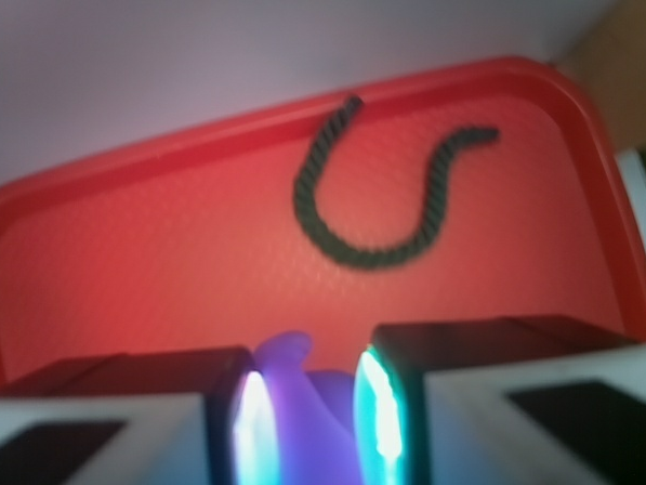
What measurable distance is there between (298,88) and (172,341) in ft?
0.527

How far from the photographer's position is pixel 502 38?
0.192 m

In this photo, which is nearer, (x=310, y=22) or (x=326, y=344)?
(x=310, y=22)

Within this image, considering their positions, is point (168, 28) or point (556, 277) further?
point (556, 277)

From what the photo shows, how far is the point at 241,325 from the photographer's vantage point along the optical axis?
203 millimetres

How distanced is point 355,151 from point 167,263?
5.14 inches

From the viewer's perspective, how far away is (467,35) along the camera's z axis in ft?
0.607

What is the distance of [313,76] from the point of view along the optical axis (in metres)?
0.192

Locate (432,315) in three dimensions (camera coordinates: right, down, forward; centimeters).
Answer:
(6.4, 4.3, 20.8)

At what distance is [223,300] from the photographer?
0.205 metres

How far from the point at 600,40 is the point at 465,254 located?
0.465 ft

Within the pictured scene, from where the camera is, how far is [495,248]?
21.4 cm

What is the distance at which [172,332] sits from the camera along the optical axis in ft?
0.662

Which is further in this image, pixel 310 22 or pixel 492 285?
pixel 492 285

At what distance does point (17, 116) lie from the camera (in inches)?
6.15

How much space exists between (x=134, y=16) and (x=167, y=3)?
1.4cm

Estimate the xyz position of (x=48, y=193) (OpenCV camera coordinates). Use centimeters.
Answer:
(-16.6, -3.0, 20.3)

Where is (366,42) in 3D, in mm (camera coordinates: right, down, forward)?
(22, -99, 176)

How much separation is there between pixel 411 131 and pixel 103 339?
22.2cm

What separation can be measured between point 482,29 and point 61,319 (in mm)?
288

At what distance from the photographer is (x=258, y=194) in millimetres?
213
